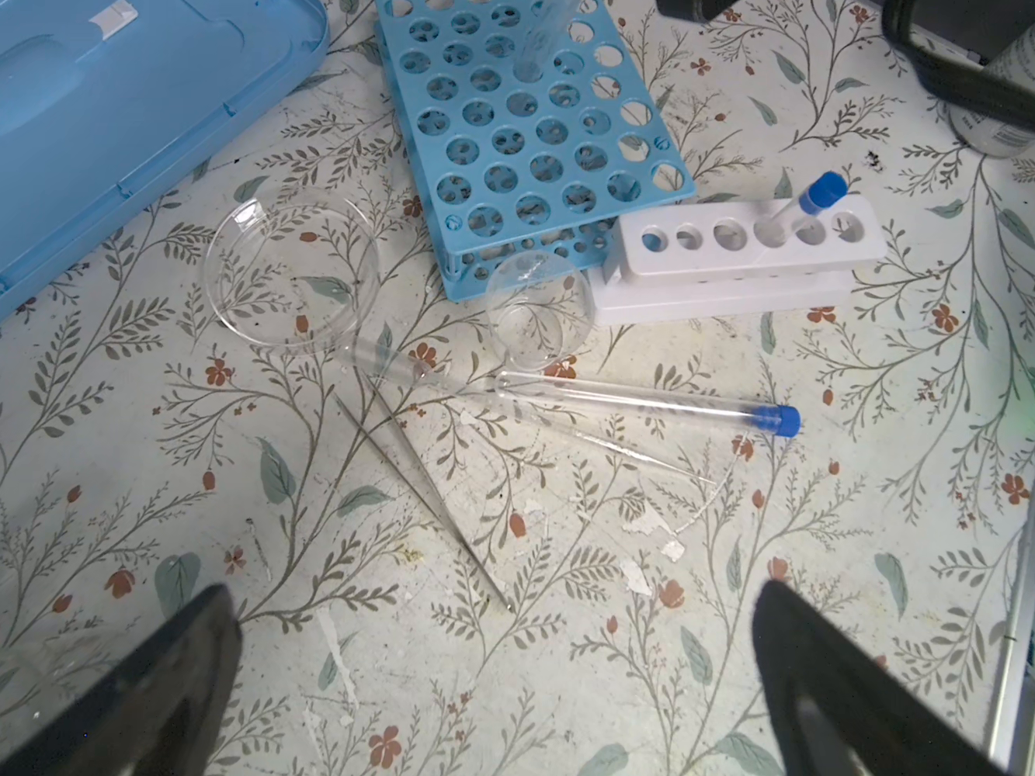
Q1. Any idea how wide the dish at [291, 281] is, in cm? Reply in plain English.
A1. Looks like 9.8 cm.

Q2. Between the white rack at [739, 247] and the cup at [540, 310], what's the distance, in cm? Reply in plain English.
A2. About 10.9 cm, straight-line.

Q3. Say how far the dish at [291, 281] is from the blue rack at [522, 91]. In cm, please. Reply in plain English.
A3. Roughly 16.0 cm.

